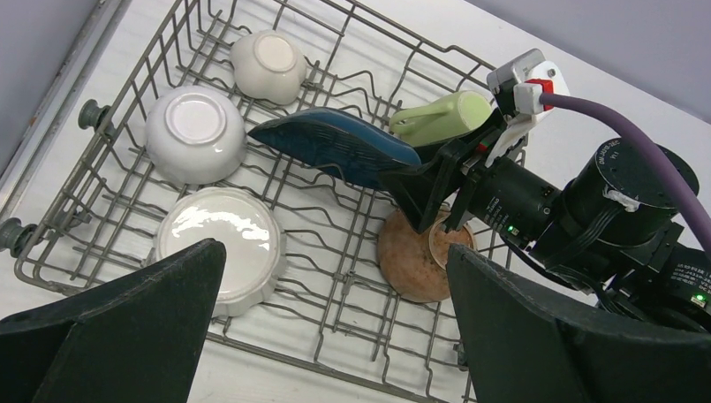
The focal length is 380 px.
### Okay, the scalloped bowl at (245,248) versus the tiny cream dish at (269,64): which one's closer to the camera?
The scalloped bowl

### Let me know the depth of the green mug at (438,118).
46.9 cm

### Which of the spot at (690,293) and the plain white bowl at (195,133) is at the greater distance from the camera?
The plain white bowl at (195,133)

### Need depth of the brown bowl at (411,260) from the camera.
42.8 cm

